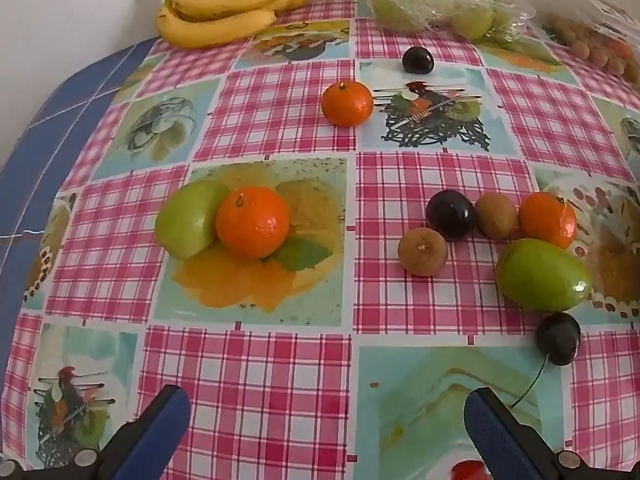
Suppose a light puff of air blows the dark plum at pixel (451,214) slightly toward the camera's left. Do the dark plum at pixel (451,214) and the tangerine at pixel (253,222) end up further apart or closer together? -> closer together
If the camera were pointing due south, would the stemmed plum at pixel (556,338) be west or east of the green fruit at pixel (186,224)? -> west
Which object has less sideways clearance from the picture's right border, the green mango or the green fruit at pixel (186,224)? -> the green mango
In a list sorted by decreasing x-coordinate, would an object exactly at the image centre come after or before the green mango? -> after
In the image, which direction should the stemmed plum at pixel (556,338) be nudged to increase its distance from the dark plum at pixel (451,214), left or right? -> right
